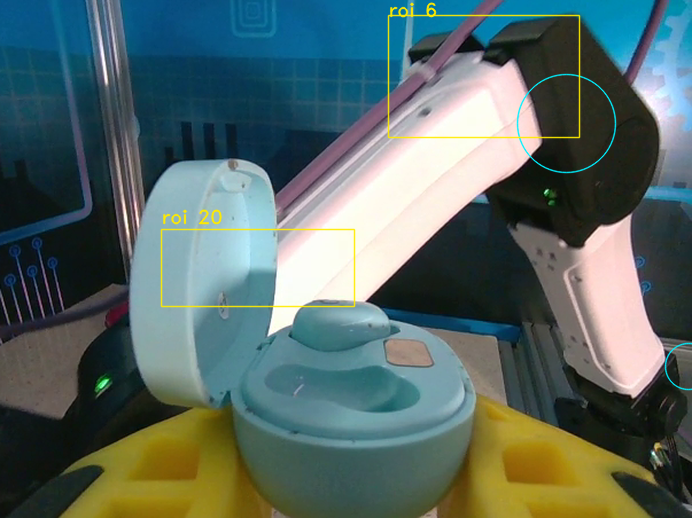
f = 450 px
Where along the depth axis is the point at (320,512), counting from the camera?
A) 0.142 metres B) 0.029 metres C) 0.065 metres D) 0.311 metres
C)
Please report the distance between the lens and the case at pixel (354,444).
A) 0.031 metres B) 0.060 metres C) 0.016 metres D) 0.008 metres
B)
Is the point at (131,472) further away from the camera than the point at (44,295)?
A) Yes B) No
B)
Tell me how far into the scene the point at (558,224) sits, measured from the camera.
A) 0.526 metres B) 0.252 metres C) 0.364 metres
B)
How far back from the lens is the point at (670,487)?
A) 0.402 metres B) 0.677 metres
A)
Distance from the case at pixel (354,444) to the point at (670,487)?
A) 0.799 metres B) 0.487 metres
B)
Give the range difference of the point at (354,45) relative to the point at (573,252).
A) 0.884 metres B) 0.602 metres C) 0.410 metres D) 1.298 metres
C)
